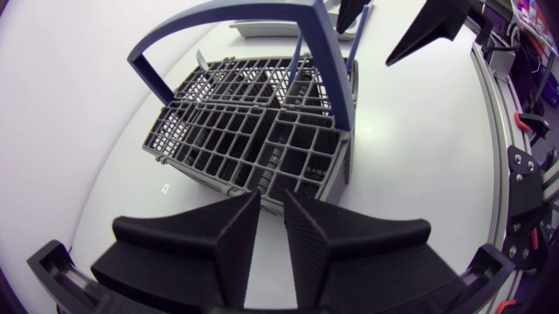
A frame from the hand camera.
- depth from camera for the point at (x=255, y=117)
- About 6.5 in from the camera.
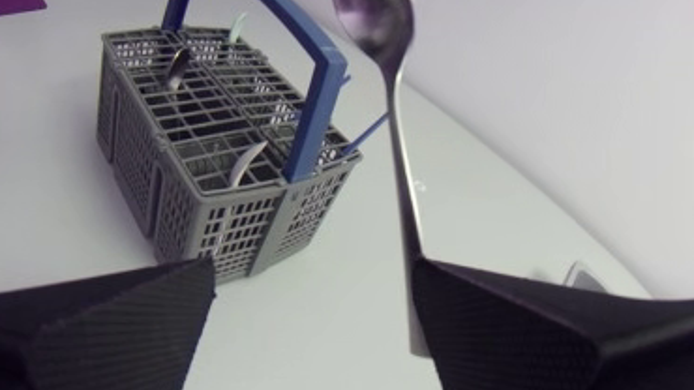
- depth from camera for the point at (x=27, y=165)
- About 12.7 in from the camera.
